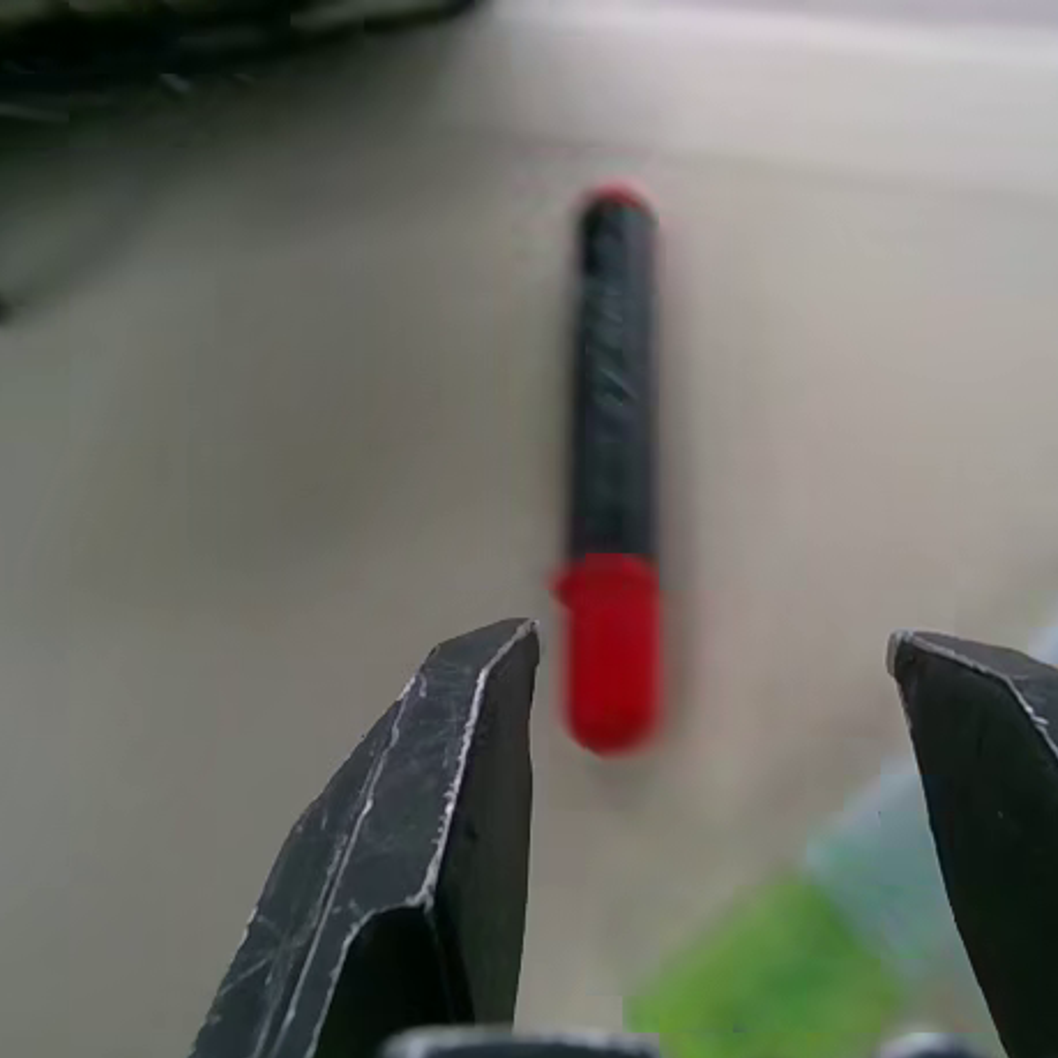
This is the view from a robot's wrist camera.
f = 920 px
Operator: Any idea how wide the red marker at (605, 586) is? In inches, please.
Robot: 0.6 in
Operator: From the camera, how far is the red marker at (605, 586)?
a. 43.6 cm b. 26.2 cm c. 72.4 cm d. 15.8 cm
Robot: d
